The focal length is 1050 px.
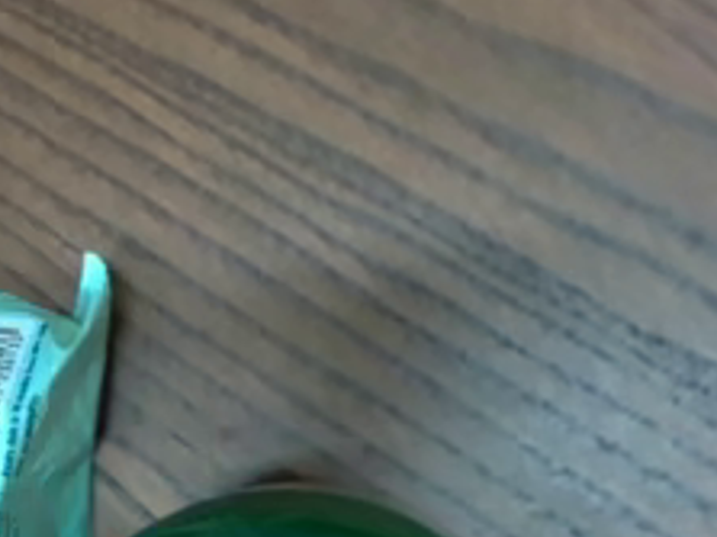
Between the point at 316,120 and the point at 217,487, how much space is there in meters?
0.07

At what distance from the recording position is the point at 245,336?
189 mm

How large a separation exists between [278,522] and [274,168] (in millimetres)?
103

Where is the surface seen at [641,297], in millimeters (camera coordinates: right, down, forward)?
(49, 6, 190)

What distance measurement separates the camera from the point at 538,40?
7.81 inches

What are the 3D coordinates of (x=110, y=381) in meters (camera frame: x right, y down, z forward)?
(-0.046, 0.021, 0.187)

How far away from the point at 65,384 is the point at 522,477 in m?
0.08

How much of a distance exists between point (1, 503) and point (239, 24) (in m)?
0.10

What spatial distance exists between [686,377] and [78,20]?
12.9 centimetres

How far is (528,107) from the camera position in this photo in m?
0.20

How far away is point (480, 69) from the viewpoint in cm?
19.7

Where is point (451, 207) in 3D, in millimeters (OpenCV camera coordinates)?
(16, -11, 193)

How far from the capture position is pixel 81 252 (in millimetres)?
191

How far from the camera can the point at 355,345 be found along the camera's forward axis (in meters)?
0.19

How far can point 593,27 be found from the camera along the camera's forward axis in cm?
19.9

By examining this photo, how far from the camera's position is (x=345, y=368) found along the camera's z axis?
0.19m

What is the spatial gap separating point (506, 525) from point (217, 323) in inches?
2.47

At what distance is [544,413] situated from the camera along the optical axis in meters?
0.19
